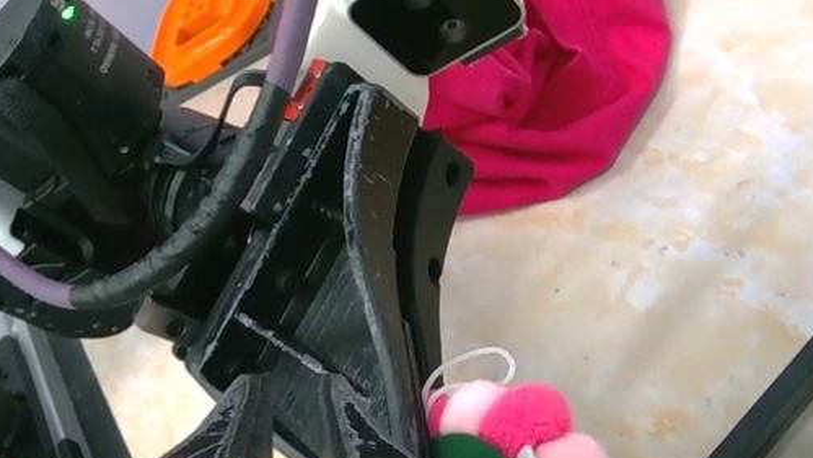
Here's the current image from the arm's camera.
Q1. In the direction the gripper is pointing, how far off is the garment at (536, 111), in millimetres? No need to be exact.
A1. 202

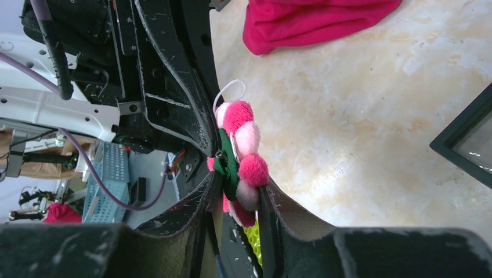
Q2. In the direction the gripper is pointing, how far off is the garment at (286, 22), in millimetres? No need to be exact.
A2. 255

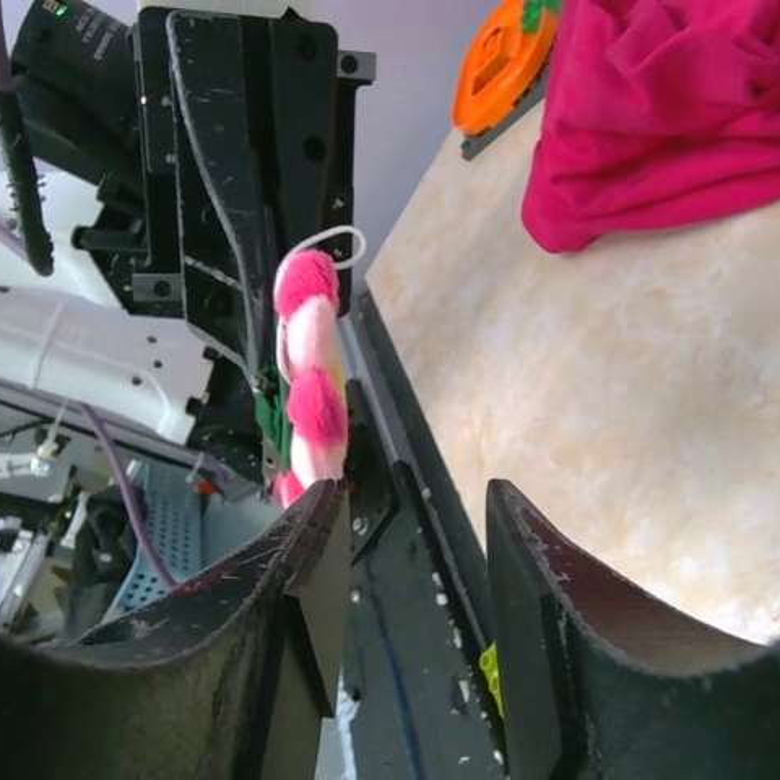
Q3. In the direction the gripper is pointing, how far off is the garment at (722, 98), in millimetres? No need to be exact.
A3. 223

